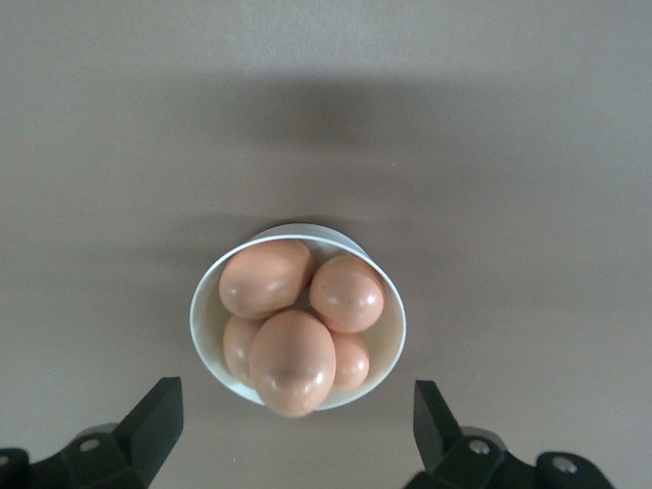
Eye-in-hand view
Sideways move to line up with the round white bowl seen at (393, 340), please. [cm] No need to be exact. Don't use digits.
Right five centimetres.
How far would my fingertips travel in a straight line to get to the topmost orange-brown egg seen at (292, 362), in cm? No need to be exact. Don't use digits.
Three centimetres.
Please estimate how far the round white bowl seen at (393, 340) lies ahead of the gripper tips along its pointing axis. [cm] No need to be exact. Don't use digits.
Six centimetres.
